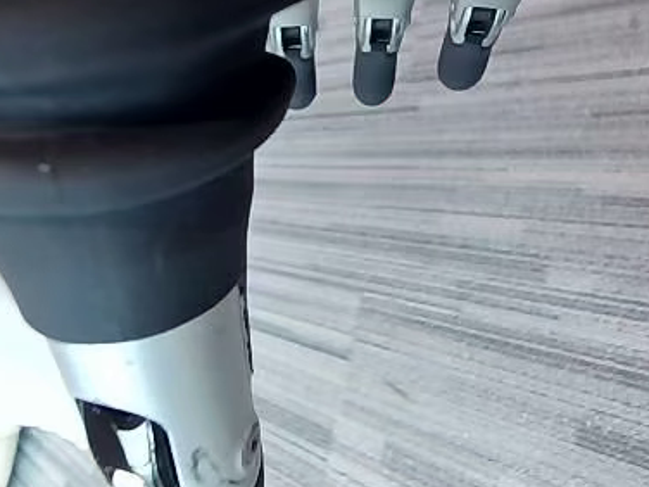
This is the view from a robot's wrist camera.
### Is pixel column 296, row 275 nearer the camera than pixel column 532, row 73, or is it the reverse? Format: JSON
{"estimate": "pixel column 532, row 73"}

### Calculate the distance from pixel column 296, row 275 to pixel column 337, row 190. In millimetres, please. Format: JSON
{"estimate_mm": 160}

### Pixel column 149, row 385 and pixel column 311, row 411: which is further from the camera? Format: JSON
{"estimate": "pixel column 311, row 411"}

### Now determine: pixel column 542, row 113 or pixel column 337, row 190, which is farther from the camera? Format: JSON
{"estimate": "pixel column 337, row 190"}

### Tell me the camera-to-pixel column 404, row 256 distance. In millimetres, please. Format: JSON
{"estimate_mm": 773}

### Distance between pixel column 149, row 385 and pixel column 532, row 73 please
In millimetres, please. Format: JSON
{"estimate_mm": 737}

